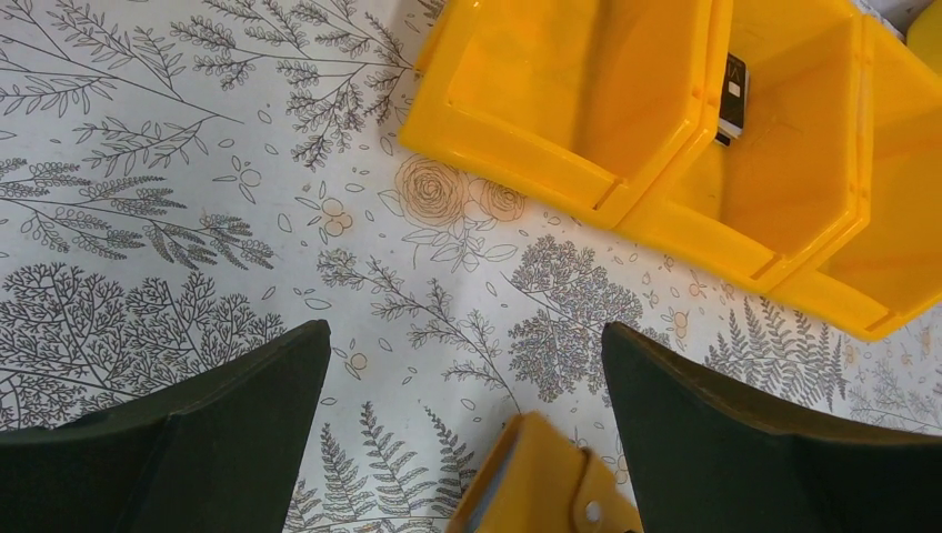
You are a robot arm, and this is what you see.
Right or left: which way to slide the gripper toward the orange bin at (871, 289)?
My answer: right.

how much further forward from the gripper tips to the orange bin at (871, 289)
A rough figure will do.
The orange bin at (871, 289) is 5 inches ahead.

